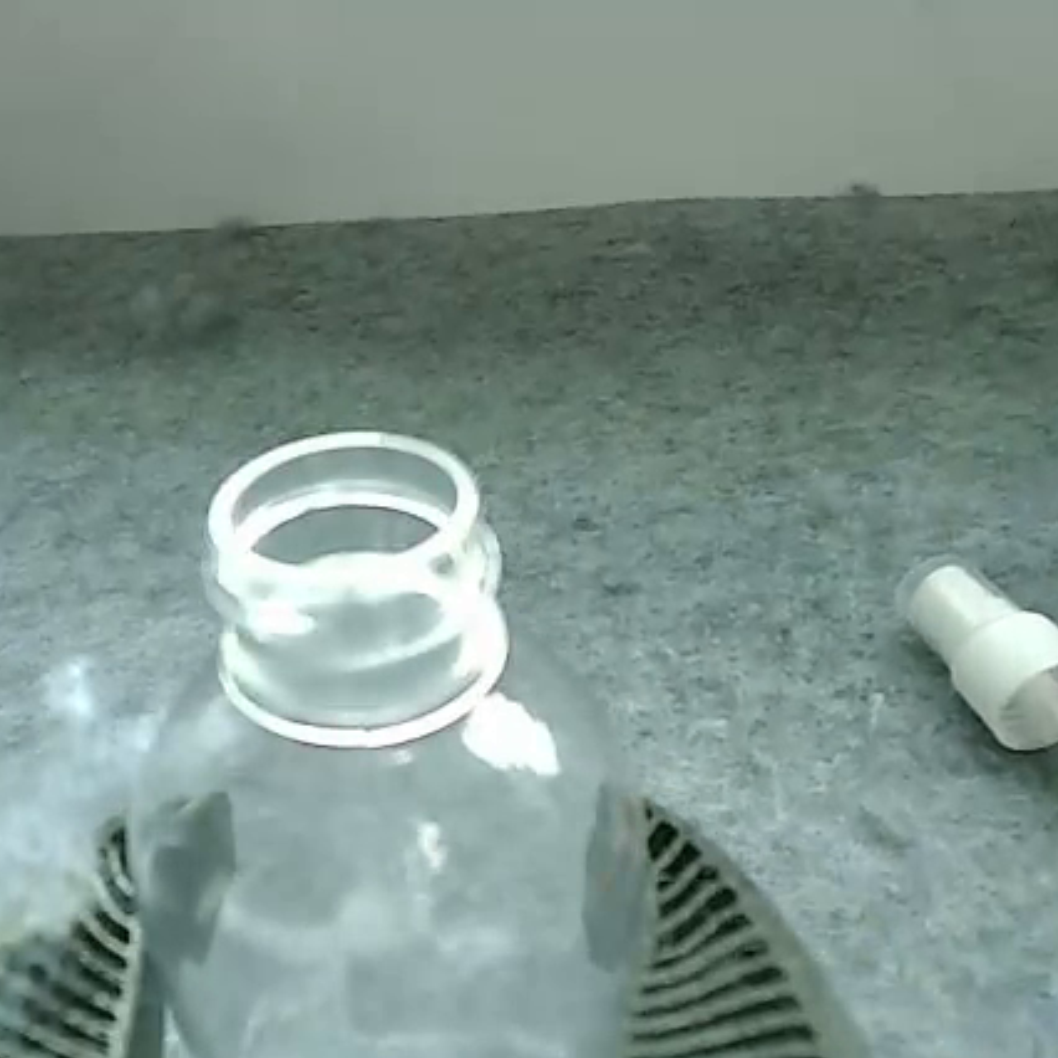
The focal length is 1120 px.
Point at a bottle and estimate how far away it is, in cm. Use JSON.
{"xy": [391, 848], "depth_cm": 9.6}
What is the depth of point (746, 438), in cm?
31.3
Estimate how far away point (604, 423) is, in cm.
33.2
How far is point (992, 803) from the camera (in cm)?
21.6
